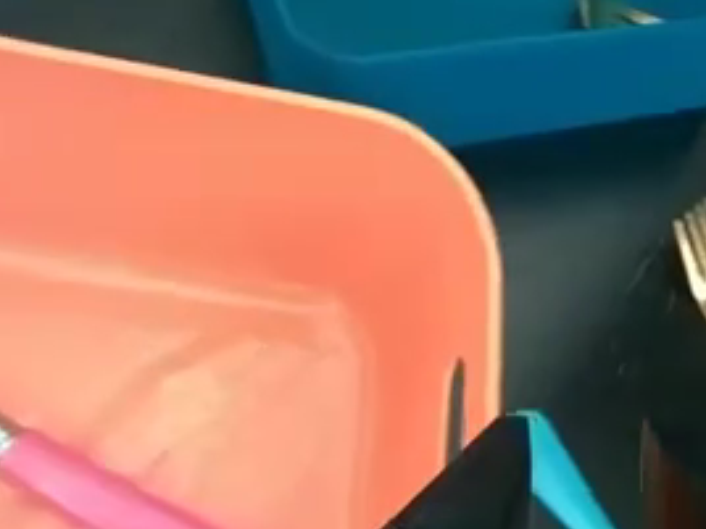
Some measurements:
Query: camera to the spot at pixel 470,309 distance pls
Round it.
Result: 19 centimetres
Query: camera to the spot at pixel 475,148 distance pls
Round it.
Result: 29 centimetres
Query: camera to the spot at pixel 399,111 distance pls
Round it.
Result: 25 centimetres
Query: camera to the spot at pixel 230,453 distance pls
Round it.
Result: 24 centimetres
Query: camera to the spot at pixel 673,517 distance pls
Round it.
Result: 8 centimetres
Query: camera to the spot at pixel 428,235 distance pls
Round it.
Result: 20 centimetres
